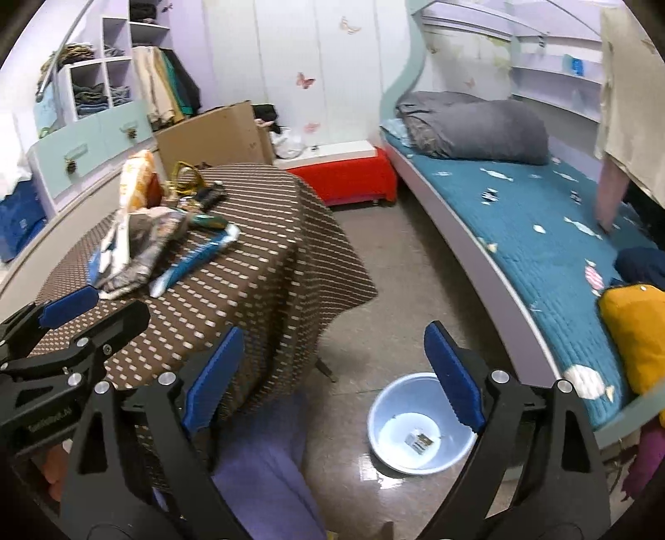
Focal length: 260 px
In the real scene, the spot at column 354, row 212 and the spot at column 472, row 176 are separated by 33 in, point to point.
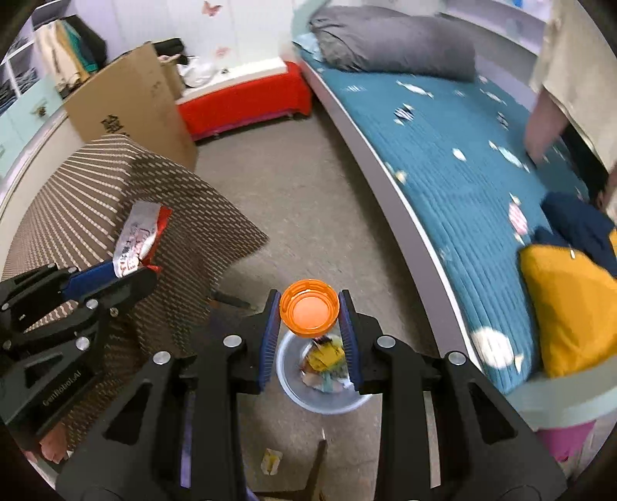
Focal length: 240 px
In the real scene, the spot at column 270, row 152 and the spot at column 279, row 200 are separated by 15 in, point to point.
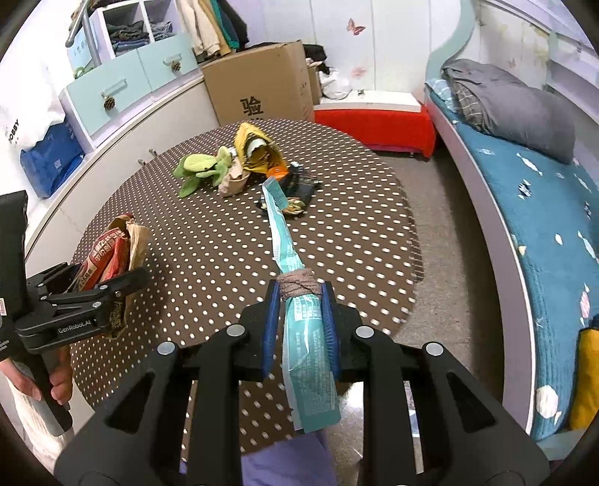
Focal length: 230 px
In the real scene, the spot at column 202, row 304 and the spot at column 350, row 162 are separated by 10 in, point to point.
